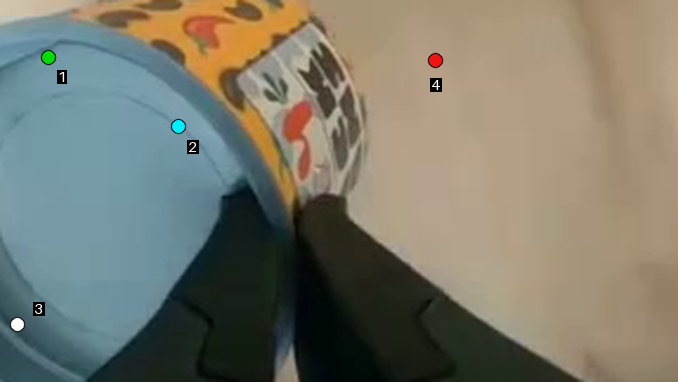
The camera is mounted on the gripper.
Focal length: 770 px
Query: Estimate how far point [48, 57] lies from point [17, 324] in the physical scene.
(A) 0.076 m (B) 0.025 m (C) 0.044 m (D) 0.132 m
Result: (C) 0.044 m
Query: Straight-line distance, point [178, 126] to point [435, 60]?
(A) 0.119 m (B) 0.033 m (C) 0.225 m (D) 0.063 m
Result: (A) 0.119 m
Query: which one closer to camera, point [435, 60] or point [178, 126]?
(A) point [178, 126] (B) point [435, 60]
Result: (A) point [178, 126]
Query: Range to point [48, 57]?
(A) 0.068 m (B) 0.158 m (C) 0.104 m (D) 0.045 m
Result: (C) 0.104 m
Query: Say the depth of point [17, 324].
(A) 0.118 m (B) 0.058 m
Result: (A) 0.118 m
